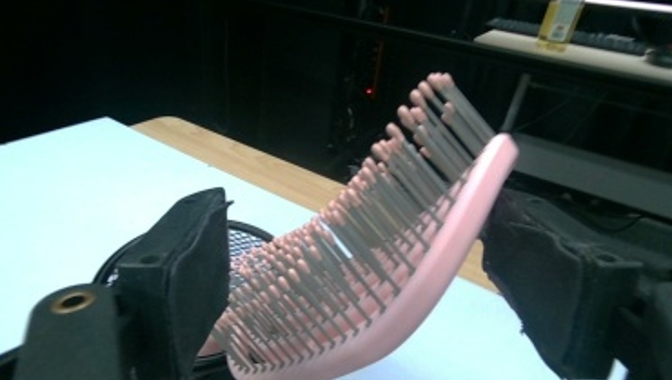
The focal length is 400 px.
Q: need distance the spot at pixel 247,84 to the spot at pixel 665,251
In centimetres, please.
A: 173.1 cm.
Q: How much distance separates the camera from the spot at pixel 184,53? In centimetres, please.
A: 138.6 cm.
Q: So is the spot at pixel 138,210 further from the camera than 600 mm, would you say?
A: No.
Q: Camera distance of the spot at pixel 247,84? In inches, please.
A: 60.7 in.
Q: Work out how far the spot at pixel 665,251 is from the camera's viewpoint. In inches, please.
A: 60.4 in.
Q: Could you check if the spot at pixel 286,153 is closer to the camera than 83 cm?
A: No.
